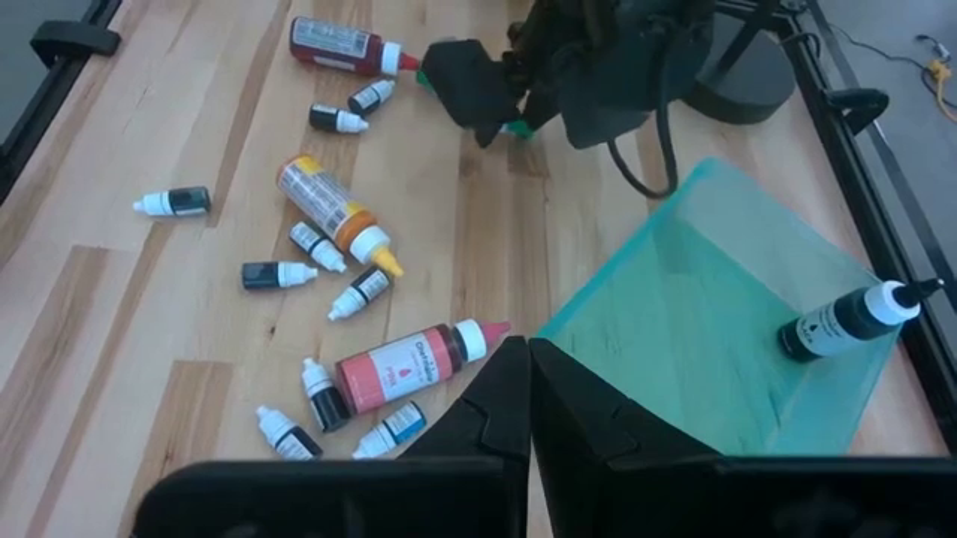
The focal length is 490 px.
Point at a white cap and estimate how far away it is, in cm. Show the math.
Position in the image: (470, 329)
Opposite edges: (465, 319), (479, 357)
Apparent size = sqrt((479 - 465)**2 + (357 - 319)**2) = 40 px
Real size ~ 2.7 cm
Depth = focal length * real size / apparent size = 490 * 2.7 / 40 = 33.1 cm
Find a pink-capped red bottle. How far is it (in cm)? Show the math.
Position in the image: (326, 44)
Opposite edges: (349, 70), (358, 30)
Apparent size = sqrt((358 - 349)**2 + (70 - 30)**2) = 41 px
Real size ~ 3.5 cm
Depth = focal length * real size / apparent size = 490 * 3.5 / 41 = 41.8 cm
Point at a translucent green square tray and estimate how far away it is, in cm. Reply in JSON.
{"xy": [725, 266], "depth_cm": 42.9}
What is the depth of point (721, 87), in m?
0.503
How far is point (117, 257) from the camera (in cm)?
33.6
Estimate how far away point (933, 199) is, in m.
1.869
